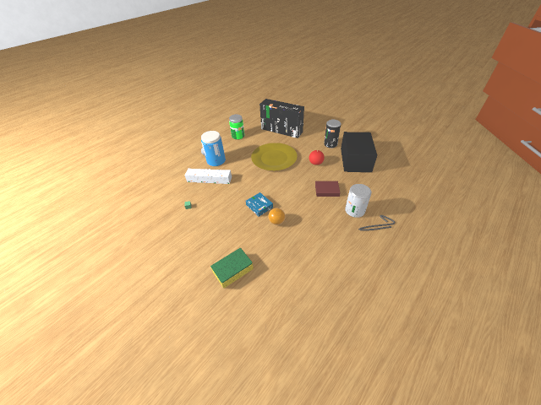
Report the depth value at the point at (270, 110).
1341 millimeters
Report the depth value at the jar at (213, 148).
1163 millimeters
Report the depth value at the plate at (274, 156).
1270 millimeters
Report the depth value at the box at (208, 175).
1134 millimeters
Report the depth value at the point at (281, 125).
1368 millimeters
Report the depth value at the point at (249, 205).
1033 millimeters
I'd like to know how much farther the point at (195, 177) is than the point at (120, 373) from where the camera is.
471 millimeters
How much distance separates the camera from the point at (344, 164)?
1176 millimeters
